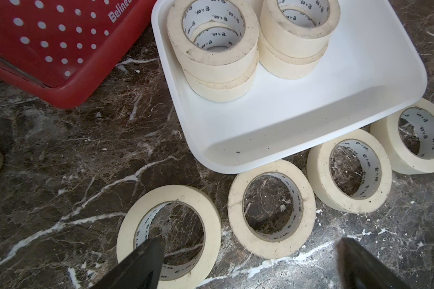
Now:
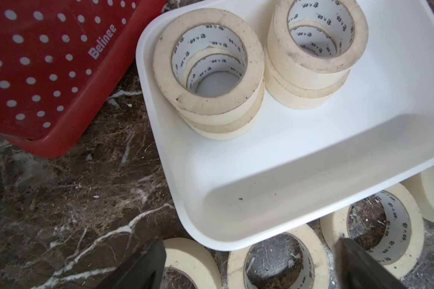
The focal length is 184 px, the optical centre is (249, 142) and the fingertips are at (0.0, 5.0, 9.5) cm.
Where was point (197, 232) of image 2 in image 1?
[207, 160]
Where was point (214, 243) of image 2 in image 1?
[220, 166]
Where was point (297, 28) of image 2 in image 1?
[284, 10]
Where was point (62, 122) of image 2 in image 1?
[80, 74]
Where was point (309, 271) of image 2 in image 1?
[298, 207]
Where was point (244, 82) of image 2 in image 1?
[243, 42]
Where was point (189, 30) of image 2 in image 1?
[196, 0]
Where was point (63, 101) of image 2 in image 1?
[84, 54]
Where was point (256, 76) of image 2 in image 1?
[252, 38]
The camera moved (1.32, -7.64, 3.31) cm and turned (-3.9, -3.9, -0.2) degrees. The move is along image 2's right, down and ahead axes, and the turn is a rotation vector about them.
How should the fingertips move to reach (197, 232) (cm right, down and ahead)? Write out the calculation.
In image 1: (207, 160)
Lens distortion: small
With the camera's turn undone = (207, 160) rotated by (3.9, 3.9, 0.2) degrees = (220, 147)
Disparity in y = 147 − 232 = -85 px
Pixels from centre = 147 − 142 = 5 px
Depth = (focal length × move down − pixels from centre × move ahead) ÷ disparity = (184 × (-7.64) − 5 × 3.31) ÷ (-85) = (-1405.76 − 16.55) ÷ (-85) = -1422.31 ÷ (-85) = 16.7 cm
Right of the camera ≈ -4.7 cm
Down from the camera ≈ 7.7 cm
Offset = (right, down, depth) − fingertips = (-4.7, 7.7, 16.7) − (0.0, 5.0, 9.5) = (-4.7, 2.7, 7.2) cm
Between the fingers? no
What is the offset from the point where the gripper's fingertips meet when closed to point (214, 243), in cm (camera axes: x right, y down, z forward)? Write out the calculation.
In image 1: (220, 166)
Lens distortion: small
With the camera's turn undone = (220, 166) rotated by (3.9, 3.9, 0.2) degrees = (233, 153)
Disparity in y = 153 − 243 = -90 px
Pixels from centre = 153 − 142 = 11 px
Depth = (focal length × move down − pixels from centre × move ahead) ÷ disparity = (184 × (-7.64) − 11 × 3.31) ÷ (-90) = (-1405.76 − 36.41) ÷ (-90) = -1442.17 ÷ (-90) = 16.0 cm
Right of the camera ≈ -3.1 cm
Down from the camera ≈ 8.1 cm
Offset = (right, down, depth) − fingertips = (-3.1, 8.1, 16.0) − (0.0, 5.0, 9.5) = (-3.1, 3.1, 6.5) cm
Between the fingers? no
